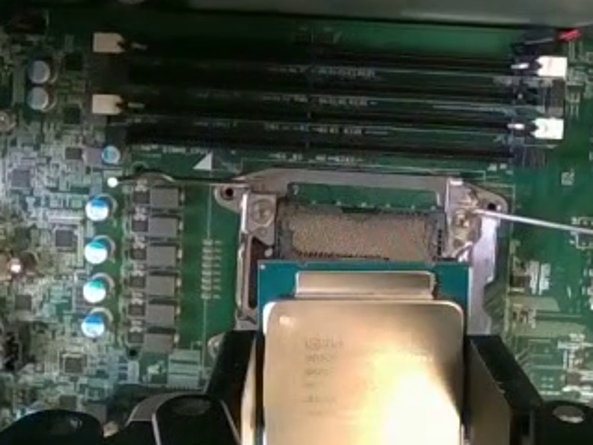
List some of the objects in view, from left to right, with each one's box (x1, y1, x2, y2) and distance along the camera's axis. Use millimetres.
blue capacitor: [80, 310, 109, 339], 255 mm
blue capacitor: [82, 274, 113, 304], 255 mm
blue capacitor: [83, 235, 111, 265], 255 mm
blue capacitor: [85, 197, 113, 222], 255 mm
black RAM slot: [126, 91, 537, 134], 257 mm
black RAM slot: [126, 121, 541, 163], 258 mm
black RAM slot: [126, 61, 561, 108], 256 mm

